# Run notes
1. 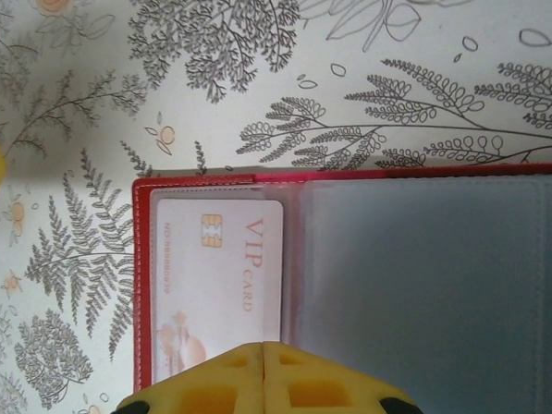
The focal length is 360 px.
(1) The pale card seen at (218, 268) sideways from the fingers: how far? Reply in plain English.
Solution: Probably 0.015 m left.
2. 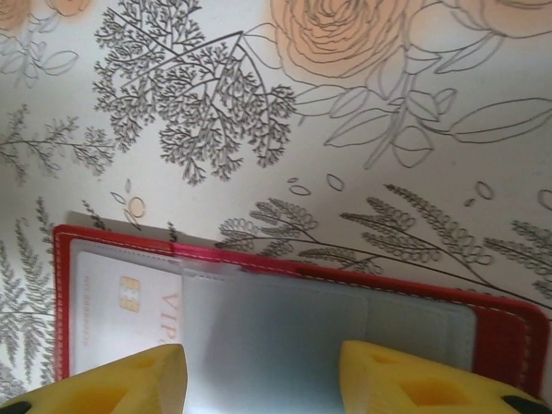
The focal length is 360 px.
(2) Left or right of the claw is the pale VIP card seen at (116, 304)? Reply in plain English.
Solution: Left.
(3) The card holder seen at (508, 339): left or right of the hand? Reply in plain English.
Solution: Right, judging by the image.
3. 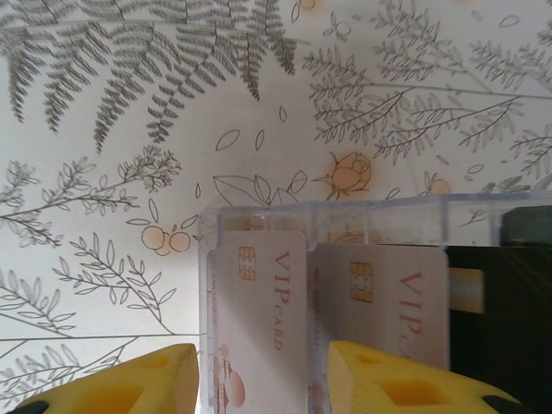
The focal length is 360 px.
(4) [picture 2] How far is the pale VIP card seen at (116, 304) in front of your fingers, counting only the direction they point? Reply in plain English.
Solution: 0.034 m from the fingertips.
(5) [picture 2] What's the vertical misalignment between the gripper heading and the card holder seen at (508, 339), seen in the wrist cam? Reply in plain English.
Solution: 0.013 m up in the tool frame.
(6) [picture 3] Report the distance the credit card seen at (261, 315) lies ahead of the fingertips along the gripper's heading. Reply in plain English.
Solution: About 0.023 m.
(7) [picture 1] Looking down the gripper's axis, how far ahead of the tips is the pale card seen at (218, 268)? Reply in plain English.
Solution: Estimated 0.042 m.
